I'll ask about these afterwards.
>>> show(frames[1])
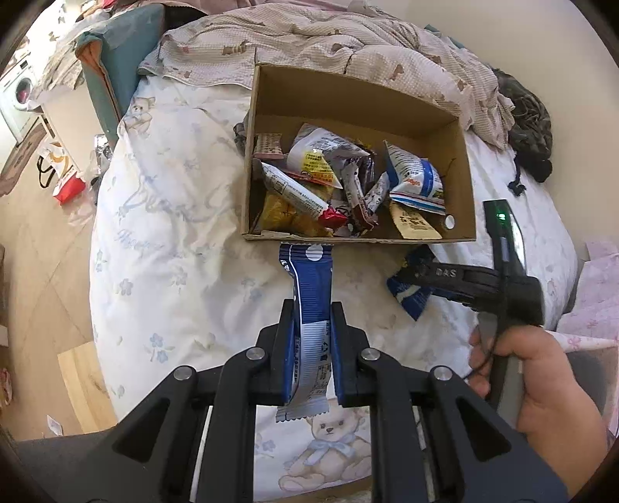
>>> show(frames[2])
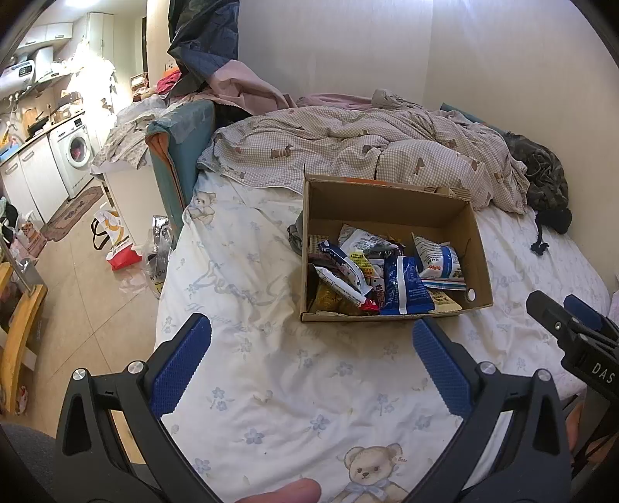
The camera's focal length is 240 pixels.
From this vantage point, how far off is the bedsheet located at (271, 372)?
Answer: That's 0.270 metres.
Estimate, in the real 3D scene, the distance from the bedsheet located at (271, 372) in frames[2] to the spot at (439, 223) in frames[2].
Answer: Just about 0.385 metres.
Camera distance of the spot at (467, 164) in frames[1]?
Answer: Roughly 0.258 metres from the viewpoint.
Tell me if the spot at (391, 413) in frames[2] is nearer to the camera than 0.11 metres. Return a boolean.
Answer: false
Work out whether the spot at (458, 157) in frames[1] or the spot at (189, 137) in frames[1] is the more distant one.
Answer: Probably the spot at (189, 137) in frames[1].
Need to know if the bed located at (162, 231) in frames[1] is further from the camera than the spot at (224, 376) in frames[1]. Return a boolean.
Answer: true
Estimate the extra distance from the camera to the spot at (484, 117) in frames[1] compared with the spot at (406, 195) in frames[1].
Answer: The spot at (484, 117) in frames[1] is farther by 0.210 metres.
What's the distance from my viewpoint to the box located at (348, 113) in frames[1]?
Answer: 0.288 metres from the camera.
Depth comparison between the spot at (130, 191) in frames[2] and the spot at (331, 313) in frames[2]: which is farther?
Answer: The spot at (130, 191) in frames[2] is further away.
